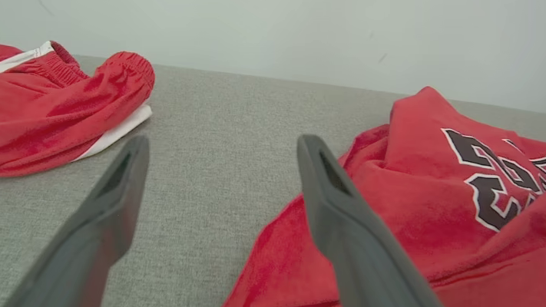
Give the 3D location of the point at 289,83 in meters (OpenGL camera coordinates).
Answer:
(0.018, 0.084, -0.449)

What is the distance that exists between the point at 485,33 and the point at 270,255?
61.4 centimetres

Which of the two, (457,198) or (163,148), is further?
(163,148)

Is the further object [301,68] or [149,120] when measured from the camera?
[301,68]

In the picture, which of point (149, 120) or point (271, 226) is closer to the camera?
point (271, 226)

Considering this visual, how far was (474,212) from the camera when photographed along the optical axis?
0.834 ft

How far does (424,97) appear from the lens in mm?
350

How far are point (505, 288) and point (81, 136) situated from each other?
0.273 meters

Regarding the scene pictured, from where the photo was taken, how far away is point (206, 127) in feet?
1.055

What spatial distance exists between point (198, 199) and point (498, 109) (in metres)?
0.451

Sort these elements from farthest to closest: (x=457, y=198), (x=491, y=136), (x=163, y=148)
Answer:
(x=491, y=136)
(x=163, y=148)
(x=457, y=198)

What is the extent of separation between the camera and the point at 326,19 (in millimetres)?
592

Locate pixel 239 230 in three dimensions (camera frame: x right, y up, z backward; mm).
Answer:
(-22, -47, -239)

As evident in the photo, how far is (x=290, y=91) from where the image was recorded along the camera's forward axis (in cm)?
42.6

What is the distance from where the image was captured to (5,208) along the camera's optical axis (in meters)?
0.212

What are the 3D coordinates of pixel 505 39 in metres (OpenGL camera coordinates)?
(0.381, 0.189, -0.652)

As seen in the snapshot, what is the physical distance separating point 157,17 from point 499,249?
0.513 m

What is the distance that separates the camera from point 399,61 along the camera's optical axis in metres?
0.650

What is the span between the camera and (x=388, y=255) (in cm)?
7.3

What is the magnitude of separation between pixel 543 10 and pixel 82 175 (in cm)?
72.6

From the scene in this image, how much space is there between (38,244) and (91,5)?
454 mm

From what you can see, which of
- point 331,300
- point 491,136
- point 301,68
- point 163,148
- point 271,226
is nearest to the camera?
point 331,300

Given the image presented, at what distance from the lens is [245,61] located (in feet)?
2.003
